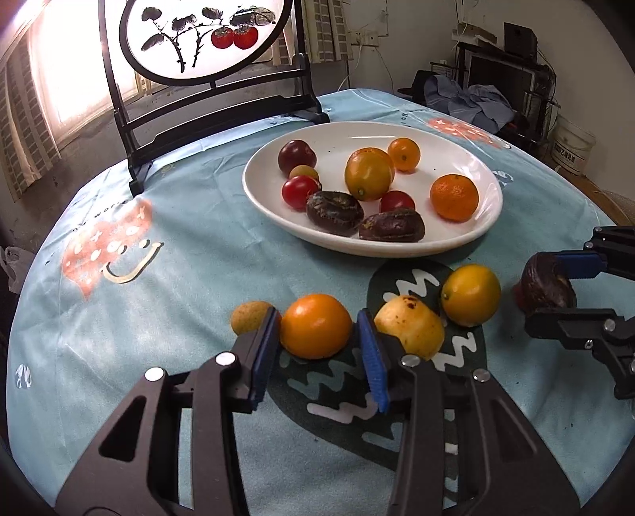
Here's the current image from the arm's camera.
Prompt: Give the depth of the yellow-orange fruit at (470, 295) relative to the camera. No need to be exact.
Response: 11 centimeters

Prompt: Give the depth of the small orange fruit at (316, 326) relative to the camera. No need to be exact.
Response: 11 centimeters

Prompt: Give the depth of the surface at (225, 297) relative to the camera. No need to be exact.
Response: 16 centimeters

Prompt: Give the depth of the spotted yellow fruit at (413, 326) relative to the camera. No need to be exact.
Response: 11 centimeters

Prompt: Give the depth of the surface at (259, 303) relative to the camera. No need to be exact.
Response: 13 centimeters

